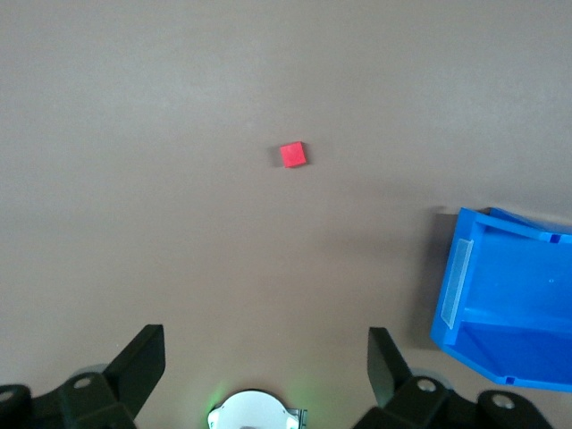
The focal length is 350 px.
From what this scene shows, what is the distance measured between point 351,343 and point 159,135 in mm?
512

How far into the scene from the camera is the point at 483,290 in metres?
0.617

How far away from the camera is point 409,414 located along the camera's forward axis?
8.9 cm

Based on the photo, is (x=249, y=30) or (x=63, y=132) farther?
(x=63, y=132)

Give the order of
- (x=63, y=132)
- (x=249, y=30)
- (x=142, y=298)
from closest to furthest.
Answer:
1. (x=249, y=30)
2. (x=63, y=132)
3. (x=142, y=298)

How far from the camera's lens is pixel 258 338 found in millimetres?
663

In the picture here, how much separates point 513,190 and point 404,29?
0.318 m

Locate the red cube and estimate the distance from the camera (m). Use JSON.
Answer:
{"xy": [291, 155], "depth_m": 0.560}

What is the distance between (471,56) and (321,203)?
1.077 feet

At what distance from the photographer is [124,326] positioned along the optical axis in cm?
67.1

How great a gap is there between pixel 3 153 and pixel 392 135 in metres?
0.674

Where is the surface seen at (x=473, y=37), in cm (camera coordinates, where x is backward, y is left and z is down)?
(-53.1, -28.5, -28.1)

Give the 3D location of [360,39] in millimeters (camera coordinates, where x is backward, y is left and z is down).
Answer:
(-540, -113, -280)

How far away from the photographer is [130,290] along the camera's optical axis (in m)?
0.653

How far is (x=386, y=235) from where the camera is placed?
0.604 meters

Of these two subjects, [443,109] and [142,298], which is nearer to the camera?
[443,109]

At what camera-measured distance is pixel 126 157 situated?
59.4 centimetres

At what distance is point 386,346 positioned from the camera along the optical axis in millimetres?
131
